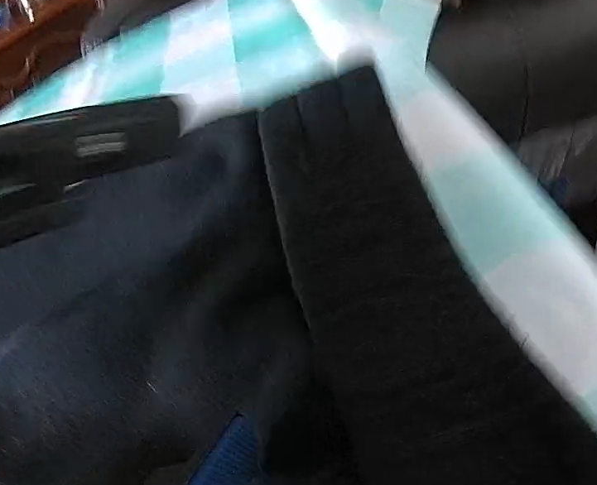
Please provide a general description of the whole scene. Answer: Dark fabric fills much of the view, lying over a surface with a teal-and-white checked pattern. A blurred black object extends in from the left, and a small patch of blue is visible at the bottom. Dark, smooth material and some brown wood appear in the background.
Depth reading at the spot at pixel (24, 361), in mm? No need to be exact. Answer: ~187 mm
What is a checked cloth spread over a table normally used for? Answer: Covering and protecting the table
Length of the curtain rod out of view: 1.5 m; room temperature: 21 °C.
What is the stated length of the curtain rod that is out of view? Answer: The stated length of the curtain rod is 1.5 m.
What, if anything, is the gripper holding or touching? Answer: It is not clear from the photo whether the gripper is holding or touching anything, although the blurred black object at the left appears against the dark fabric.
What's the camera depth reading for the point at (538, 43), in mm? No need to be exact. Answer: ~602 mm
